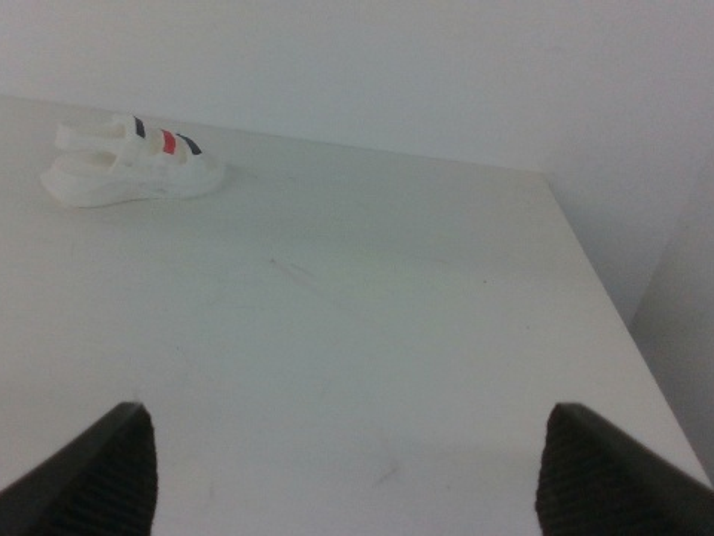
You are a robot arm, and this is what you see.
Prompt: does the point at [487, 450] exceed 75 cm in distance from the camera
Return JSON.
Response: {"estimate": false}

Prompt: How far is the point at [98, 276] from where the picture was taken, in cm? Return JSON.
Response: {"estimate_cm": 40.5}

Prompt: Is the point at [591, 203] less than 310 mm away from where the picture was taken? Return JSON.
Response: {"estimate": false}

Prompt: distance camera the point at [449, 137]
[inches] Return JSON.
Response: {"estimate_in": 25.4}

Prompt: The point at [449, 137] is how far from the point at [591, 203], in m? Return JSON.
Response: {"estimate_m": 0.156}

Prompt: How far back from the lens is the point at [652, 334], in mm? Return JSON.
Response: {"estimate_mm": 698}

